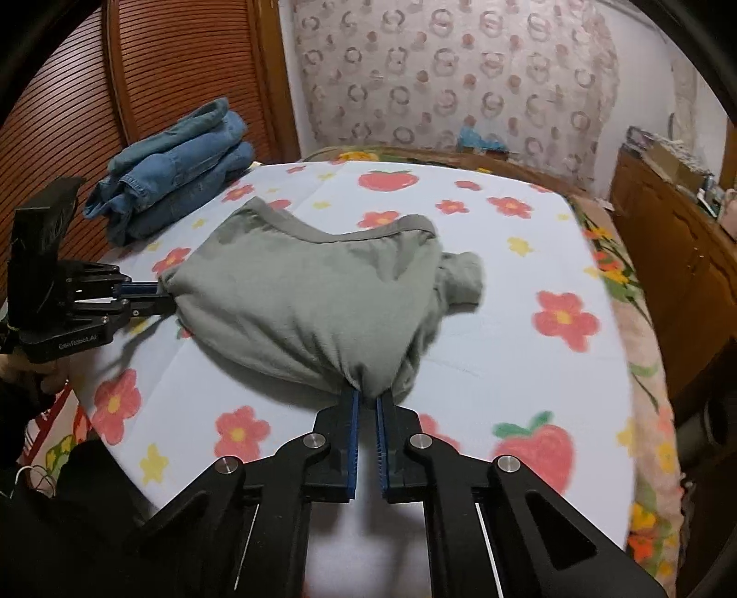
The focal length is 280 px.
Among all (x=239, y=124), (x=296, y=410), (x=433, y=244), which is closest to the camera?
(x=296, y=410)

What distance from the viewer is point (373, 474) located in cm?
14.1

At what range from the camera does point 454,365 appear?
0.612ft

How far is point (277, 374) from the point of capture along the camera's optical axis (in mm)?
162

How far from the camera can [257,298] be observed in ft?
0.59

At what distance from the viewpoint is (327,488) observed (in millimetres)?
69

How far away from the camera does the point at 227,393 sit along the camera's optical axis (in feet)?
0.60

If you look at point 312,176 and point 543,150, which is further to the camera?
point 543,150

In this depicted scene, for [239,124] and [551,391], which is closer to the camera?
[551,391]

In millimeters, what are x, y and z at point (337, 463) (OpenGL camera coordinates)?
(-8, -44, -78)

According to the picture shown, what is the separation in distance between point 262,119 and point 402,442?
1.49 m

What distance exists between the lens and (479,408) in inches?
6.41

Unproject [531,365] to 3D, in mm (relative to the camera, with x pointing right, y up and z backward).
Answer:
(116, -36, -178)

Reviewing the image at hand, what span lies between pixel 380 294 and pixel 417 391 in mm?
65

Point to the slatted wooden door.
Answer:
[138, 69]

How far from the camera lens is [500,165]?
1.17 m

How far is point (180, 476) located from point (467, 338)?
0.726 feet

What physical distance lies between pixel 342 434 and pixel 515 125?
216.2cm
